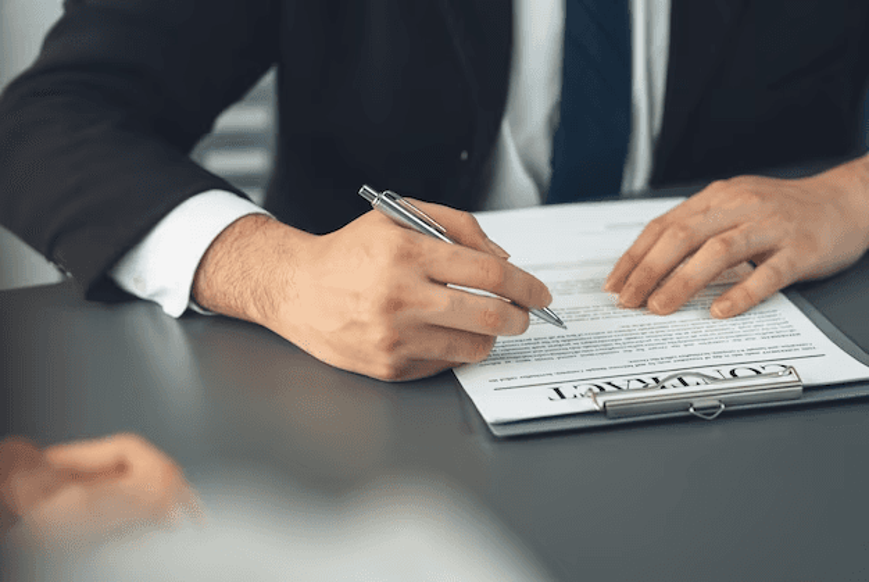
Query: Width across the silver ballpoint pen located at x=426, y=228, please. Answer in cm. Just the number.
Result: 0.9
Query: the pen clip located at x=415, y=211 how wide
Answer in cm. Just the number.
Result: 0.4
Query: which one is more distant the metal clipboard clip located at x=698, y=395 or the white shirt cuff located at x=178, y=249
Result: white shirt cuff
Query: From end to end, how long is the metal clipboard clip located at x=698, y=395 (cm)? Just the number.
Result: 10.7
